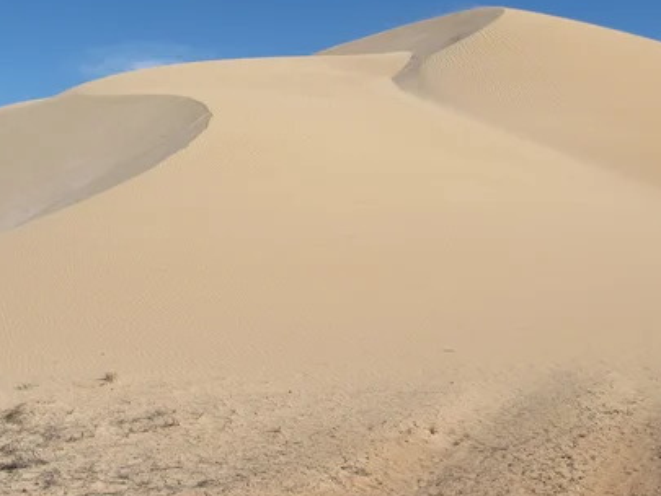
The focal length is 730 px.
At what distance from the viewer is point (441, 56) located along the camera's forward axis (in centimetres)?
2924

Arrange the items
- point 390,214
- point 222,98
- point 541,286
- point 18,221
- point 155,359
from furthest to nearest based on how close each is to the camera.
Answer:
point 222,98, point 18,221, point 390,214, point 541,286, point 155,359

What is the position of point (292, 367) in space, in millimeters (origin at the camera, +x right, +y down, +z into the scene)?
(-368, 1161, 7170)

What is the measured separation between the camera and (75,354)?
24.4ft

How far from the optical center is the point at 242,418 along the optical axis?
18.9 feet

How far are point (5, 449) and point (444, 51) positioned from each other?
27.5 metres

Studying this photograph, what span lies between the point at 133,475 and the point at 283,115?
1362cm

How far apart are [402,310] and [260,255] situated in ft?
8.20

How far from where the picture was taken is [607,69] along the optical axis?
28.0 metres

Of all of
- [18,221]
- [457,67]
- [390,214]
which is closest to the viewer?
[390,214]

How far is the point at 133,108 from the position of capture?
20316mm

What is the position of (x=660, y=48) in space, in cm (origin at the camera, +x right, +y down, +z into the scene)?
(1375, -837, 3100)

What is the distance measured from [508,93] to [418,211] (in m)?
14.4

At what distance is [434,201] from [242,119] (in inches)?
215

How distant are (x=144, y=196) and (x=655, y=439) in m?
9.10

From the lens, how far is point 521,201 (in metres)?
14.4

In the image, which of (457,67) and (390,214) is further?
(457,67)

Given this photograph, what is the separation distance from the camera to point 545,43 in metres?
29.6

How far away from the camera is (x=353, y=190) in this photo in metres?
13.4

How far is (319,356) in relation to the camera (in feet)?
24.6

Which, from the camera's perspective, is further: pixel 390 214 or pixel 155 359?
pixel 390 214

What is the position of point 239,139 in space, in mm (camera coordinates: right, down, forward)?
(-1905, -2262, 15107)

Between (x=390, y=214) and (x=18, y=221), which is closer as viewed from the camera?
(x=390, y=214)
